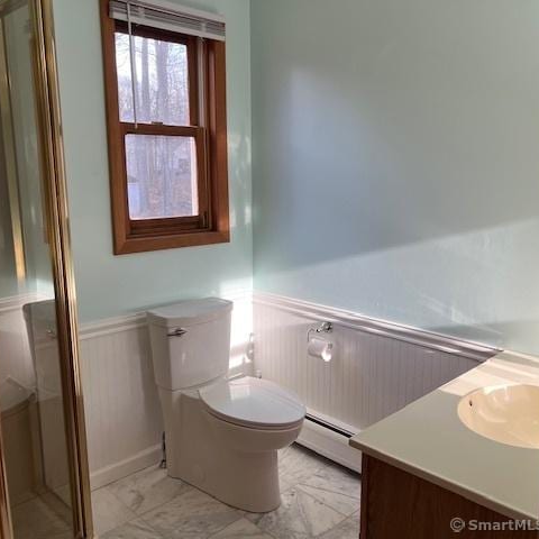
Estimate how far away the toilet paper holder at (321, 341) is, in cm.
255.9
